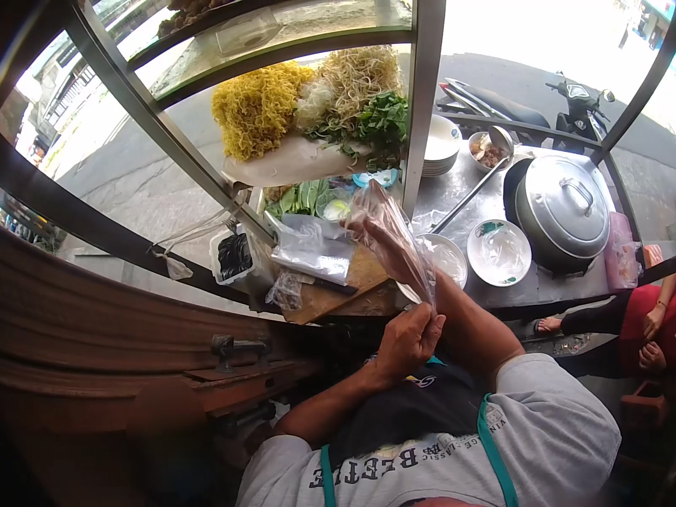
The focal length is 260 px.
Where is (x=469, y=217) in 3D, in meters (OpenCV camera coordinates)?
(0.372, -0.103, 0.670)

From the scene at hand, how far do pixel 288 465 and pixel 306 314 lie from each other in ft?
1.301

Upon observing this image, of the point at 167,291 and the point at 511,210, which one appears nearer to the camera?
the point at 511,210

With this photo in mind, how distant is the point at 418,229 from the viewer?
26.82 inches

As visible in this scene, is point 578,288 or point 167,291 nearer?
point 578,288

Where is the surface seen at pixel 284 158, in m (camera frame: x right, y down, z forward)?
(-0.102, -0.176, 0.459)

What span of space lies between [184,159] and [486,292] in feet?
2.304

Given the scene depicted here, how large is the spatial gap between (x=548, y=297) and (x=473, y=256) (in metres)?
0.282

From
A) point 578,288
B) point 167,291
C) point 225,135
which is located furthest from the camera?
point 167,291

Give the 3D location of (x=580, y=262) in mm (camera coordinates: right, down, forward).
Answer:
(724, 34, 525)

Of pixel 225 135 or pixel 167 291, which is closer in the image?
pixel 225 135

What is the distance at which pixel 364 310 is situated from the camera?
63.4 cm

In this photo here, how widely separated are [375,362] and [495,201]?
0.589 m

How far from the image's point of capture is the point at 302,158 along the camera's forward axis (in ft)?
1.465

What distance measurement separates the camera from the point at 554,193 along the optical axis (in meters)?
0.513

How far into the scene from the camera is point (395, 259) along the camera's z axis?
354mm

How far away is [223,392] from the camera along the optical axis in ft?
0.941

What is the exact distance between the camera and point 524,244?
1.731 ft

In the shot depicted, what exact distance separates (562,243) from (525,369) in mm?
430

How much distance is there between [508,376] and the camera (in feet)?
0.904

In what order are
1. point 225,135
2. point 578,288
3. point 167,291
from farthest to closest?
1. point 167,291
2. point 578,288
3. point 225,135

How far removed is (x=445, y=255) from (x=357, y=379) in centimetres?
36.9

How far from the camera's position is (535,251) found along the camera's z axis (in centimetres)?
55.6
